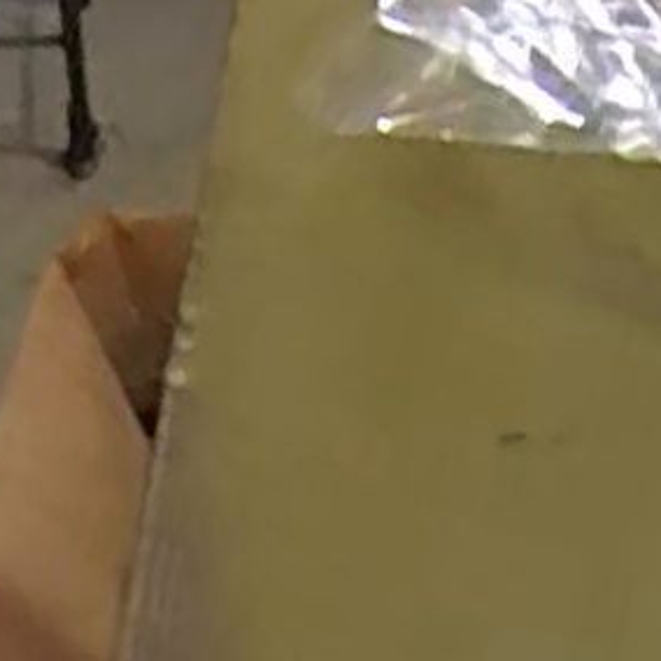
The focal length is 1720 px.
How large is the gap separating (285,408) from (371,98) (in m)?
0.141

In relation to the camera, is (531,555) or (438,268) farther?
(438,268)

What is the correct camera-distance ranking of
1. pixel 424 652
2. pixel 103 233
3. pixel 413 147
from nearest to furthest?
pixel 424 652 < pixel 413 147 < pixel 103 233

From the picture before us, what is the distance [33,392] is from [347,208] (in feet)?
1.867

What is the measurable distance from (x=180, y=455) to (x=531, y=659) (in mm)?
103

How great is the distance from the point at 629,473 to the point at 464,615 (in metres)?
0.065

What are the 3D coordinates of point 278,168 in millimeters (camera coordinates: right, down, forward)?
(-16, -48, 515)

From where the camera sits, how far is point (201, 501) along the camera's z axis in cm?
41.8

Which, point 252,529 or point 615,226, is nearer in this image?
point 252,529

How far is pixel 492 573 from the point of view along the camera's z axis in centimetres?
40.0

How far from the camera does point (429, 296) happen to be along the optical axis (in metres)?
0.473

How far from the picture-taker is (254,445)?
0.429 meters

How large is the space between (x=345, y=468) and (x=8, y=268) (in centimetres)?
129.0

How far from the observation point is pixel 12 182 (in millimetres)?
1736

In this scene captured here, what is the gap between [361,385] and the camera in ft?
1.459

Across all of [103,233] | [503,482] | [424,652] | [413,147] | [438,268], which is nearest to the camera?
[424,652]

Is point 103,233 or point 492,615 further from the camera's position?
point 103,233

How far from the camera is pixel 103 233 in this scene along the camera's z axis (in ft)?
3.780

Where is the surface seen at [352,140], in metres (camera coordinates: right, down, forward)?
(0.007, -0.058, 0.530)

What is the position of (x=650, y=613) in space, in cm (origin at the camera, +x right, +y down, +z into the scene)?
(7.3, 6.5, 39.6)

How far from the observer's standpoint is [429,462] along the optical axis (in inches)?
16.91

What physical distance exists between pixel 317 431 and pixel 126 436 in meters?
0.723

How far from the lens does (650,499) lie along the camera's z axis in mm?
421
